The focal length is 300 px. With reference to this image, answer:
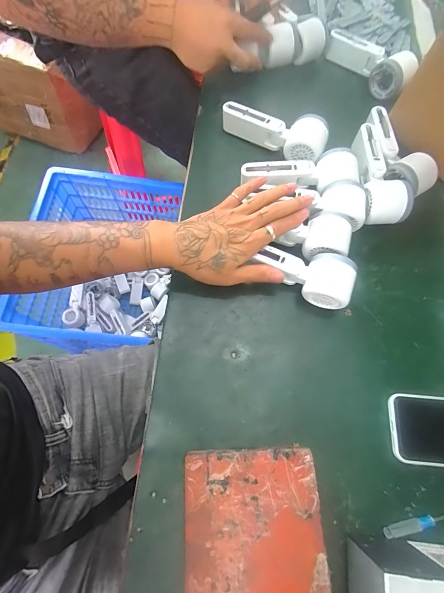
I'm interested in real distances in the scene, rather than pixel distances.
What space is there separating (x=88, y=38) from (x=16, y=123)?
115.4 cm

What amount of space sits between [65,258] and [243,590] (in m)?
0.365

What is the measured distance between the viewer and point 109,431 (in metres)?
0.487

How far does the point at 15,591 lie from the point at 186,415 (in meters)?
0.323

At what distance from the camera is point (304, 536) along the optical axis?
0.931 feet

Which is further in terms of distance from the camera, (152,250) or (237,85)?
(237,85)

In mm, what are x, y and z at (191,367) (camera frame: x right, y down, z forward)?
(-37, 88, 373)

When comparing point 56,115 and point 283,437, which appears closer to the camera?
point 283,437

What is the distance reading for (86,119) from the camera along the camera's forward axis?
126.7 centimetres

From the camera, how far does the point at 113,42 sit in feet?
1.554

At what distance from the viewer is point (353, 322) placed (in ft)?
1.311

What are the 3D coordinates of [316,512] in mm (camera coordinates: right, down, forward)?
(91, 207, 290)

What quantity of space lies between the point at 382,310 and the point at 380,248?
0.314 ft

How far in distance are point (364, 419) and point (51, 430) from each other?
419 millimetres

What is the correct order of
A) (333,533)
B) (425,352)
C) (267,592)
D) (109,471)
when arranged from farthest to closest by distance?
(109,471)
(425,352)
(333,533)
(267,592)

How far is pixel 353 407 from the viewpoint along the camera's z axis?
1.187ft

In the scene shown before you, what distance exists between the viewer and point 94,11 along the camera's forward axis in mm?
432

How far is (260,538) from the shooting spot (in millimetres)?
283

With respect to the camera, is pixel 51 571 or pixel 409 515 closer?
pixel 409 515

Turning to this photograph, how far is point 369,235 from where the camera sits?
44.4 cm

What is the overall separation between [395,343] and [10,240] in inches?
18.55

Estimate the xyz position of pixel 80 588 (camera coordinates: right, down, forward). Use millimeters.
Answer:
(-193, 398, 412)

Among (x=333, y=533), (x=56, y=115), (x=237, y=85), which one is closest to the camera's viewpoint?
(x=333, y=533)
